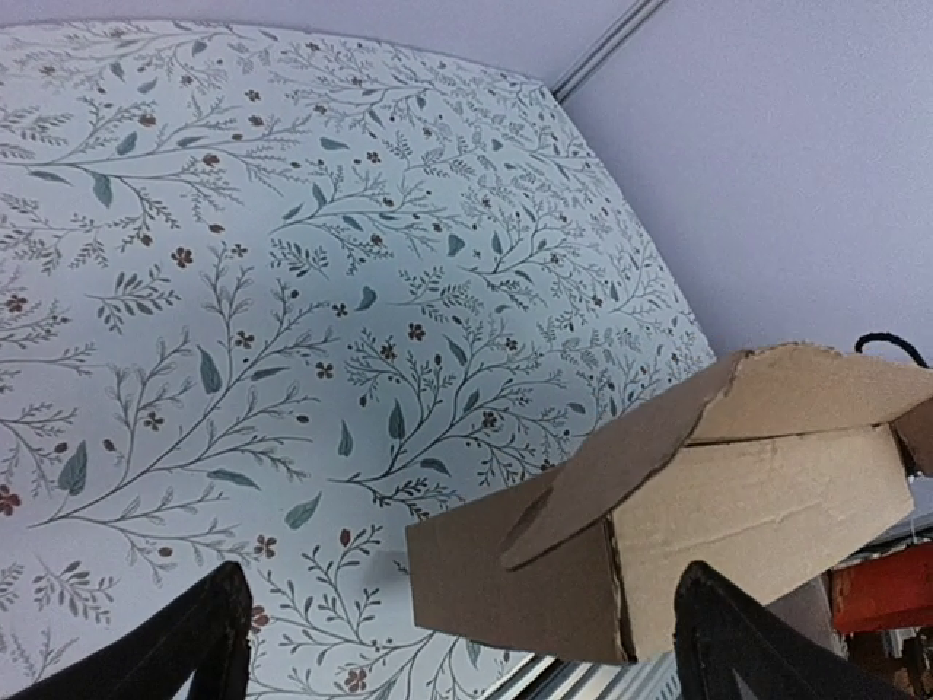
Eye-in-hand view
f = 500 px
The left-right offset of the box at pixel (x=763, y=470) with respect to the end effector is 110 millimetres to the right.
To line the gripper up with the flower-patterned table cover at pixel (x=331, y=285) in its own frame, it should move 105 millimetres to the left and 34 millimetres down.
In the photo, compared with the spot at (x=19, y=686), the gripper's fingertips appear higher.
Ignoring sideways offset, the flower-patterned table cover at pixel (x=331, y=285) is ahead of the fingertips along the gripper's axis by 308 millimetres.
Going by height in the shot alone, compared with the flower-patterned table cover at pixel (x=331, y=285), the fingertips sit lower.
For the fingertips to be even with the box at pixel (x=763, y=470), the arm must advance 60 millimetres.
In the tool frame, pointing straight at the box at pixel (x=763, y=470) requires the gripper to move down.
